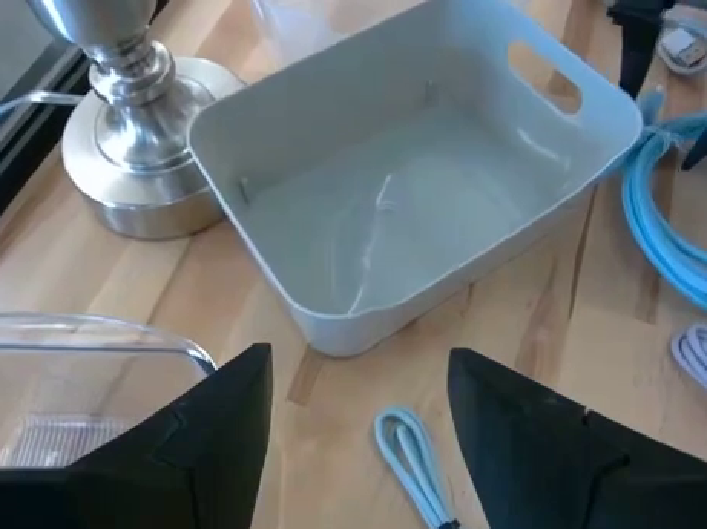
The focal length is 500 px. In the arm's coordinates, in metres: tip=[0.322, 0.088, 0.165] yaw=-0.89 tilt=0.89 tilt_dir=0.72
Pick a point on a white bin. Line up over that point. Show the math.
White bin: pixel (394, 163)
Going straight down, the gripper lands at: (354, 485)
Error right in the image ~ 0.034 m
Error up in the image ~ 0.195 m
Image right, in the arm's axes = (cos(yaw), sin(yaw)) = (cos(-0.89), sin(-0.89)) = (0.629, -0.777)
Image up, in the arm's axes = (-sin(yaw), cos(yaw)) = (0.777, 0.629)
Move = error right * image right + error up * image up = 0.034 * (0.629, -0.777) + 0.195 * (0.777, 0.629) = (0.173, 0.096) m
Goal = tip + move = (0.322, 0.088) + (0.173, 0.096) = (0.495, 0.184) m
Length of the move = sqrt(0.173**2 + 0.096**2) = 0.198 m
Lined up before the move (within 0.02 m)? 0.198 >= 0.02, so no
